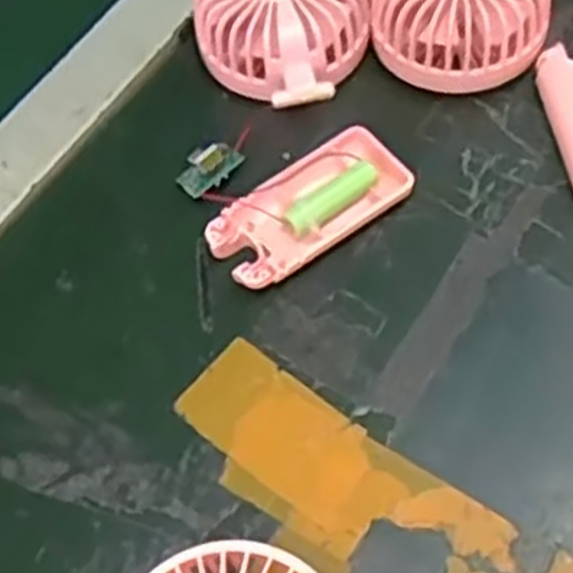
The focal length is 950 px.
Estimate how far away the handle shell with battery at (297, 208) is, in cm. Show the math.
Endpoints: (215, 259), (385, 146)
Actual size ~ 9.5 cm
Apparent size = sqrt((385 - 215)**2 + (259 - 146)**2) = 204 px
Distance = focal length * actual size / apparent size = 950 * 9.5 / 204 = 44.2 cm
